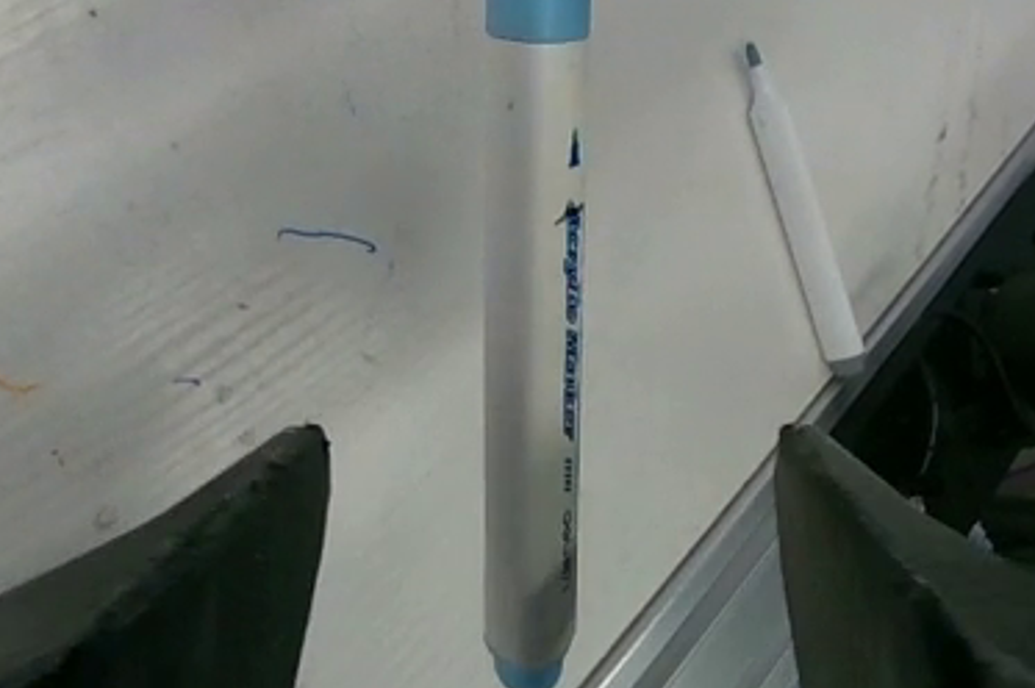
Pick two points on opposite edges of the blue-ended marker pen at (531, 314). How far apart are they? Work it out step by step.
Physical size ≈ 1.2 cm
Endpoints: (483, 314), (581, 315)
Size in pixels = √((581 - 483)² + (315 - 314)²) = 98 px
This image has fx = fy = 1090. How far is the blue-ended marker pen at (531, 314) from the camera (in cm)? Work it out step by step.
Distance from the camera = focal length · physical size / size in pixels = 1090 · 1.2 / 98 = 13.3 cm
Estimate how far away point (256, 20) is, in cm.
23.9
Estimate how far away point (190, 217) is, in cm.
22.6
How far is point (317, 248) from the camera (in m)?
0.245
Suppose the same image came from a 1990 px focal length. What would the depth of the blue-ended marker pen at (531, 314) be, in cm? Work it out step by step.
Distance from the camera = focal length · physical size / size in pixels = 1990 · 1.2 / 98 = 24.4 cm
